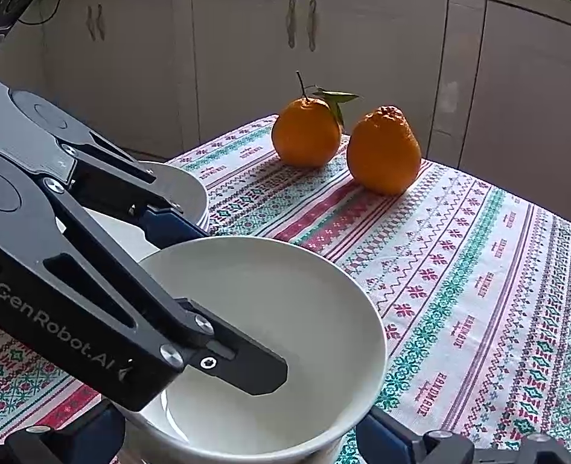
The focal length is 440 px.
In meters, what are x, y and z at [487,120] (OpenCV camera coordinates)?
(0.484, -0.279, 0.984)

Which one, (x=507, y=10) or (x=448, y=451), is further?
(x=507, y=10)

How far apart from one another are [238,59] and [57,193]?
125.5 cm

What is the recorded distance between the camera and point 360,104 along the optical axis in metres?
1.149

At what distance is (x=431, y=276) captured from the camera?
0.372 meters

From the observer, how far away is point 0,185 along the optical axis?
97mm

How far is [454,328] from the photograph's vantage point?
0.321 m

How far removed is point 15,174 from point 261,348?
9.6 cm

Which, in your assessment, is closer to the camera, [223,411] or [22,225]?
[22,225]

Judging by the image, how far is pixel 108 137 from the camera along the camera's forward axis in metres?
1.736

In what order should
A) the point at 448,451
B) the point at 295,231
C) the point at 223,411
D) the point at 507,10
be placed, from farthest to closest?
the point at 507,10 > the point at 295,231 > the point at 223,411 > the point at 448,451

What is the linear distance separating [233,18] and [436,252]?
3.474ft

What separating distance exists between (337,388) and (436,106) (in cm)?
101.8

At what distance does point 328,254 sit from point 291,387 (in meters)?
0.219

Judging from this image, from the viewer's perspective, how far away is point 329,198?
468 mm

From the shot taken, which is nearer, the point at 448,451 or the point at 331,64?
the point at 448,451

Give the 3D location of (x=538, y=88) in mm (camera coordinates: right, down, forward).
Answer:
(578, -348, 879)

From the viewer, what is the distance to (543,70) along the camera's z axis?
0.850m

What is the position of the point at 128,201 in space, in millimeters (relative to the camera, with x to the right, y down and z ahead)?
(-68, -15, 189)

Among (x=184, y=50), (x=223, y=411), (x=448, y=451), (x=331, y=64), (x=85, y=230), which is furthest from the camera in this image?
(x=184, y=50)

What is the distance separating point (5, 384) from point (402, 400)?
0.868ft

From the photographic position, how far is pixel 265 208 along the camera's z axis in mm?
446

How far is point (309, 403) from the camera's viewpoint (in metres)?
0.167
